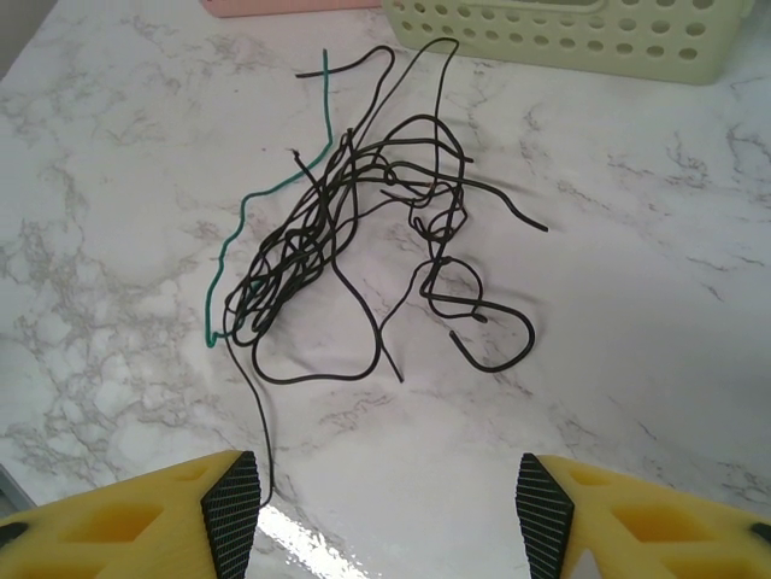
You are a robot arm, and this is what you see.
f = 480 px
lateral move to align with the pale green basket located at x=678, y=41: Right by 13.8 centimeters.
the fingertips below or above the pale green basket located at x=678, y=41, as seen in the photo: Below.
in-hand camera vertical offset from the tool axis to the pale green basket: Up by 8.2 centimeters.
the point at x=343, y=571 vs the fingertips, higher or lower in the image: Lower.
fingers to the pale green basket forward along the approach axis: 18.8 centimeters.
